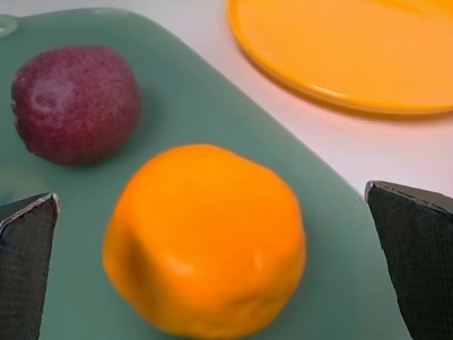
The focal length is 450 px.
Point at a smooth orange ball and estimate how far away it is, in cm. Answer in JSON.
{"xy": [205, 241], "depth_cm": 13.9}
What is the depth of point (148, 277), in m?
0.142
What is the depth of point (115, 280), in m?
0.154
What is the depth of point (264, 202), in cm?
14.8
